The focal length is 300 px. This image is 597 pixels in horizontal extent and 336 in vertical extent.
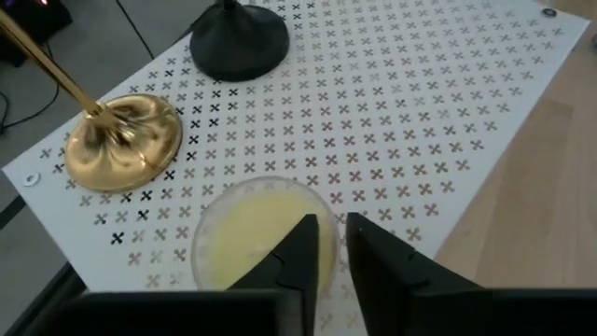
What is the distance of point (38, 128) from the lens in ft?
4.89

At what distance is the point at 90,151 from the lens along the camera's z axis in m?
0.16

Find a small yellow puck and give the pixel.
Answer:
[256, 232]

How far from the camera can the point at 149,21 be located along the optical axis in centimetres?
184.1

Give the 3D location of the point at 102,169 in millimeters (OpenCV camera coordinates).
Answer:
(-106, -1, 159)

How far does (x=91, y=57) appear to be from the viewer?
1.72 metres

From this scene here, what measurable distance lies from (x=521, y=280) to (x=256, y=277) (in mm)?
282

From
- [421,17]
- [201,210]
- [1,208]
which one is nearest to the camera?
[201,210]

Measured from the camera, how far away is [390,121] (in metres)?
0.17

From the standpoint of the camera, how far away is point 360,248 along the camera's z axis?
86 millimetres

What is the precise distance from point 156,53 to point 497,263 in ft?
6.22

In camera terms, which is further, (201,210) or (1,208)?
(1,208)

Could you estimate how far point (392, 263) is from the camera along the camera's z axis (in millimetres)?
68

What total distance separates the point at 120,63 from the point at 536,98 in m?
1.98

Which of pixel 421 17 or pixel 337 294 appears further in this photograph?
pixel 421 17

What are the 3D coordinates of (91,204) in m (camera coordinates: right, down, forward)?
(-0.110, 0.018, 0.158)

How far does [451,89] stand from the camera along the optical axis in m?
0.18

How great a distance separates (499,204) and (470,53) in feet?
0.53
